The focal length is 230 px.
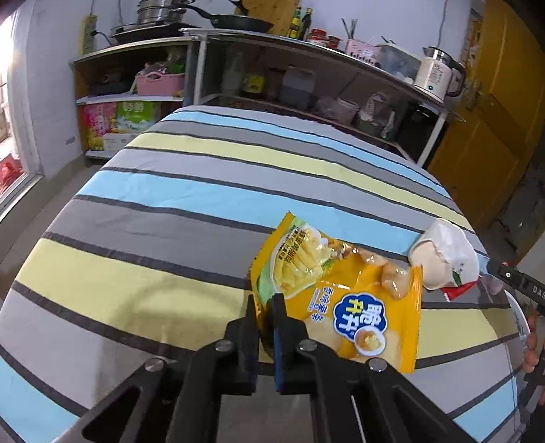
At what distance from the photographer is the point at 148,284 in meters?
0.118

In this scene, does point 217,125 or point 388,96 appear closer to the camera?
point 217,125

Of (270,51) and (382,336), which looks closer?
(382,336)

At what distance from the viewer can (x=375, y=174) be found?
12.50 inches

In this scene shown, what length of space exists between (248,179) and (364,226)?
0.122 meters

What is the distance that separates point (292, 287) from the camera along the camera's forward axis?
0.126 metres

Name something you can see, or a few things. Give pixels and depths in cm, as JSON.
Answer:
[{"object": "chip bag", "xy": [341, 298], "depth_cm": 12.5}]

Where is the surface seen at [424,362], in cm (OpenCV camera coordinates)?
(11.3, 9.8, 11.2)

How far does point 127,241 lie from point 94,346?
0.077 metres

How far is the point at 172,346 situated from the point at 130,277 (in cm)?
5.2

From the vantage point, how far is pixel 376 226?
0.215 meters

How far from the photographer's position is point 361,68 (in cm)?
69.6

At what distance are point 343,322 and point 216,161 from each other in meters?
0.199

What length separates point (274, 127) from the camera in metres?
0.351

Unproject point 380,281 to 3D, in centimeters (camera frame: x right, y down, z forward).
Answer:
(7.2, 3.8, 13.4)

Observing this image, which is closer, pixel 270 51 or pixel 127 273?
pixel 127 273

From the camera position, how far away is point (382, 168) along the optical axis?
13.64 inches

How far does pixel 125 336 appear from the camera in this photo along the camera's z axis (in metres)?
0.090
